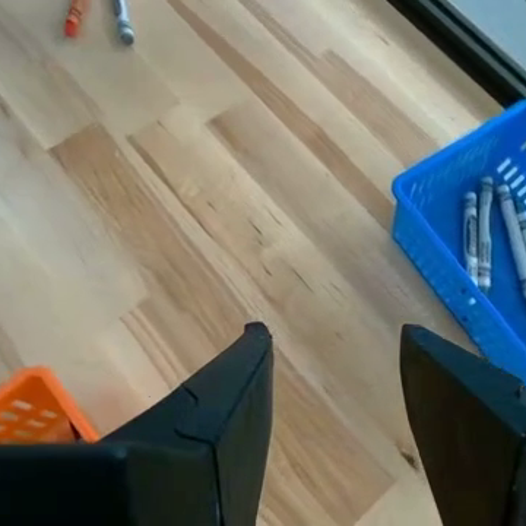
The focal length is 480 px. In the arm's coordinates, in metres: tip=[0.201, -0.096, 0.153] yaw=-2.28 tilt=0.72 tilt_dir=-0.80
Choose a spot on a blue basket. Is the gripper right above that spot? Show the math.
Blue basket: pixel (437, 249)
Spot straight below the gripper: (294, 398)
Gap right in the image: about 0.072 m
Gap up in the image: about 0.074 m
Image right, in the arm's axes = (cos(yaw), sin(yaw)) = (cos(-2.28), sin(-2.28)) = (-0.651, -0.759)
Image up, in the arm's axes = (-sin(yaw), cos(yaw)) = (0.759, -0.651)
Move = gap right * image right + gap up * image up = 0.072 * (-0.651, -0.759) + 0.074 * (0.759, -0.651) = (0.009, -0.103) m
Goal = tip + move = (0.201, -0.096) + (0.009, -0.103) = (0.210, -0.199) m
Length of the move = sqrt(0.009^2 + (-0.103)^2) = 0.103 m
Lined up (within 0.02 m)? 0.103 >= 0.02, so no
